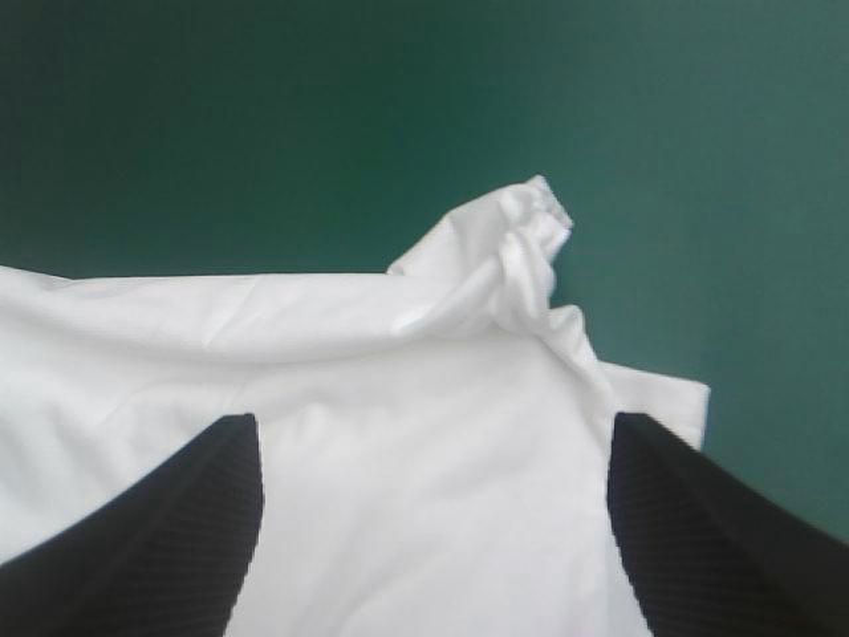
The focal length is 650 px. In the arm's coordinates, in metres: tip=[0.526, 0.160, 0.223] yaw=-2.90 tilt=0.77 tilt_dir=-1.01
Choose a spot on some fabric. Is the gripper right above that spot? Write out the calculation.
Fabric: at (434, 408)
Where the gripper would land: (522, 497)
Gap right in the image ≈ -0.031 m
Gap up in the image ≈ 0.031 m
Image right, in the arm's axes = (cos(yaw), sin(yaw)) = (cos(-2.90), sin(-2.90)) = (-0.971, -0.239)
Image up, in the arm's axes = (-sin(yaw), cos(yaw)) = (0.239, -0.971)
Move = gap right × image right + gap up × image up = -0.031 × (-0.971, -0.239) + 0.031 × (0.239, -0.971) = (0.038, -0.023) m
Target = tip + move = (0.526, 0.160) + (0.038, -0.023) = (0.564, 0.137) m
Length of the move = √(0.038² + (-0.023)²) = 0.044 m
Lined up (within 0.02 m)? 0.044 ≥ 0.02, so no
